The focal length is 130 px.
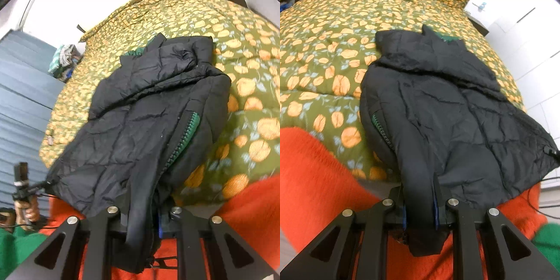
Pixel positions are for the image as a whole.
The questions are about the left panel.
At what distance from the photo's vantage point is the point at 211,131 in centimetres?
13.8

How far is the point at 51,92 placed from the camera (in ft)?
5.748

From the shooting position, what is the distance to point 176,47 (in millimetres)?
270

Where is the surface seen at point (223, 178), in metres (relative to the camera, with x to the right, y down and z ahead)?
(0.131, 0.058, 0.173)

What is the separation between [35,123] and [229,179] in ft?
7.477

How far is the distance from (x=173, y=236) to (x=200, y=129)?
103mm

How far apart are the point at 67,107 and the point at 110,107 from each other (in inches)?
30.06

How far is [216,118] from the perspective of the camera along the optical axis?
5.66 inches

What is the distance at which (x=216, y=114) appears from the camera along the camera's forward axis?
14.5cm

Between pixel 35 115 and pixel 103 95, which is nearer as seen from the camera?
pixel 103 95

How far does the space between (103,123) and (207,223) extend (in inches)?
13.12

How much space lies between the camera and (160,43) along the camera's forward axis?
13.97 inches

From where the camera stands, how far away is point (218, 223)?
0.196 feet

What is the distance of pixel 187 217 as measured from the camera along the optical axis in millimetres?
69

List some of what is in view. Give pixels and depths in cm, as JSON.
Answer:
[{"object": "green-backed zipper", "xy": [186, 133], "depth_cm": 11.8}]

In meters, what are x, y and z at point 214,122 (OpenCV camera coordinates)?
(0.088, -0.022, 0.141)

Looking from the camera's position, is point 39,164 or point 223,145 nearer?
point 223,145

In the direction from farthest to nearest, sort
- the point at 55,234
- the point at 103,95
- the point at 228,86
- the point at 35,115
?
the point at 35,115, the point at 103,95, the point at 228,86, the point at 55,234
